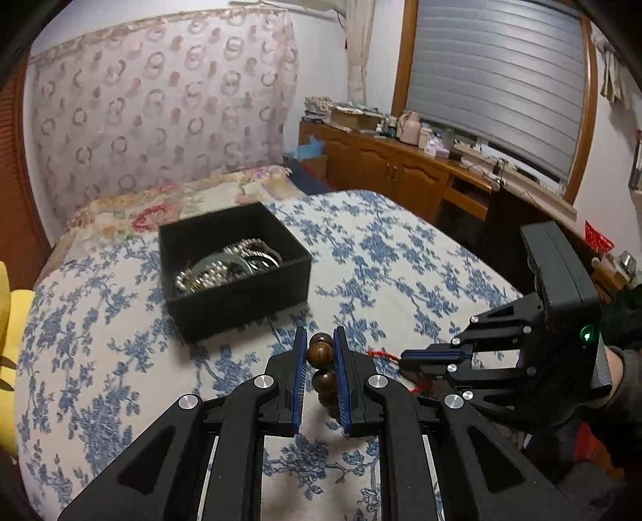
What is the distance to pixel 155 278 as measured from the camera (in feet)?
0.808

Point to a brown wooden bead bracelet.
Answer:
(320,353)

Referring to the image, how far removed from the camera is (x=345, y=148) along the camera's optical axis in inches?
66.33

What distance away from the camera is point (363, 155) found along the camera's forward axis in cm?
157.7

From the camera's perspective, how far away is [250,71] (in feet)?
4.751

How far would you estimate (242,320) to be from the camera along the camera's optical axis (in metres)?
0.212

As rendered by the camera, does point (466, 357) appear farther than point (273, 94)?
No

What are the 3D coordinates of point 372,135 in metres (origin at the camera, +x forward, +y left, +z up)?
(1.561, -0.375, 0.997)

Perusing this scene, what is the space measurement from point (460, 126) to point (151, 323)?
6.405ft

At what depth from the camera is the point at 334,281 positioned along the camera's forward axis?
277 mm

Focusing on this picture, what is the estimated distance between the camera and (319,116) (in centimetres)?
185.1

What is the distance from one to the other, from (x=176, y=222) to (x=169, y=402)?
188 mm

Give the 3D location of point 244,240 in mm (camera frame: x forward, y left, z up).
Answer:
(298, 95, 41)

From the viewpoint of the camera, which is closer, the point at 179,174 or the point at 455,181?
the point at 455,181

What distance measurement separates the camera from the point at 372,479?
0.123 m

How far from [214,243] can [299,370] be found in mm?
235

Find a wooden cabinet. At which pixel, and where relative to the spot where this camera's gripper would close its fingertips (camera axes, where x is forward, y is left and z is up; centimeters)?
[401, 167], offset (123.8, -50.0, 68.4)

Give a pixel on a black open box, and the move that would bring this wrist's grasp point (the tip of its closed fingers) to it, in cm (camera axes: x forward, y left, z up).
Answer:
(236, 308), offset (6.9, 7.1, 0.5)

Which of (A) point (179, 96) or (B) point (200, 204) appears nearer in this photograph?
(B) point (200, 204)

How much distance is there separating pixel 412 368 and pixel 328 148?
1.976 metres
